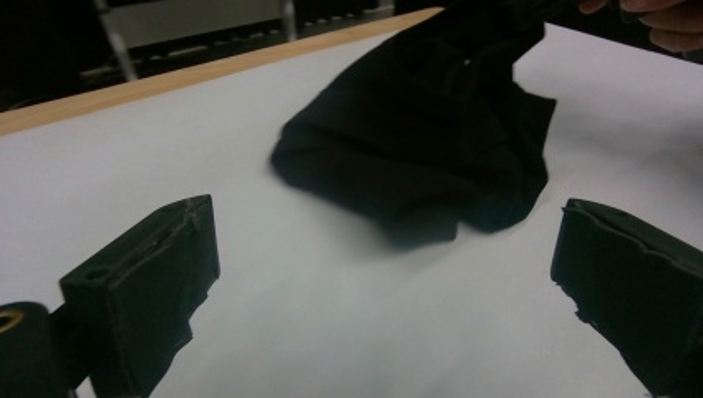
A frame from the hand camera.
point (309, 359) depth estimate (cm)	16.8
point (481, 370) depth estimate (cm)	16.5
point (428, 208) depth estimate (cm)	22.4
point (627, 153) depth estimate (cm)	29.2
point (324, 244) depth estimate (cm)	21.9
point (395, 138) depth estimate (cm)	25.2
